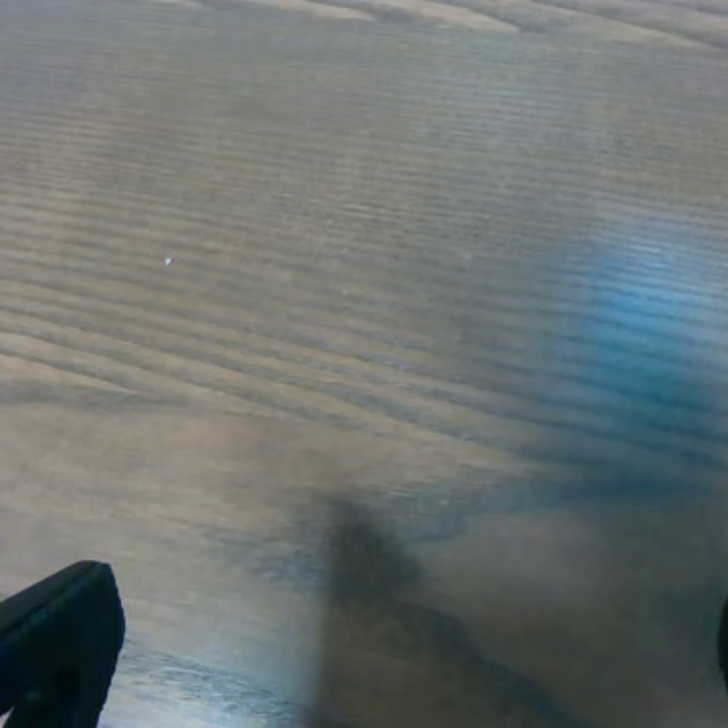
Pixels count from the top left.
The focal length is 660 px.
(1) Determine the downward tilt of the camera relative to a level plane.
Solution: about 62 degrees
